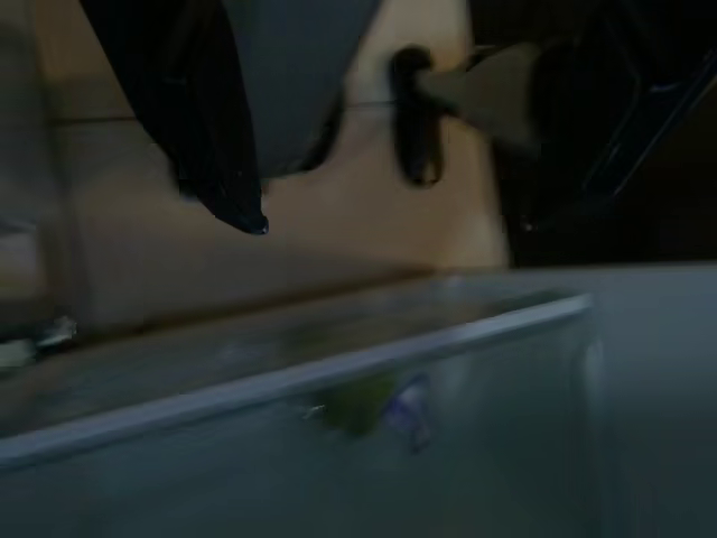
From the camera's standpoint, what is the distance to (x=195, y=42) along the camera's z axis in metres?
0.066

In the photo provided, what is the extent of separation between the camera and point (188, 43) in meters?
0.066

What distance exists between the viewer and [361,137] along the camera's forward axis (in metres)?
0.662

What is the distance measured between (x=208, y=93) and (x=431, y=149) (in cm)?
63.7

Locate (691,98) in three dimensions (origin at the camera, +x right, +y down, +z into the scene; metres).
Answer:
(0.050, -0.027, 0.066)

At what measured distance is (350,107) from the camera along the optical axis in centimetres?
64.3

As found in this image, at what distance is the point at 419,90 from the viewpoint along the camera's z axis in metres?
0.638

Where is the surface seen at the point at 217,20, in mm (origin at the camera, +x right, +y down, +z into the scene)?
(-23, -41, 71)

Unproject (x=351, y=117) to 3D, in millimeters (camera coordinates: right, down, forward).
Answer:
(-11, -233, 647)

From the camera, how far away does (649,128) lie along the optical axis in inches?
2.79

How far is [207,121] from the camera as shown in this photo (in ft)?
0.244

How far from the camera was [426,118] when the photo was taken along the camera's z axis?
66.5 centimetres

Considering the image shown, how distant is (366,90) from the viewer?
0.651 m
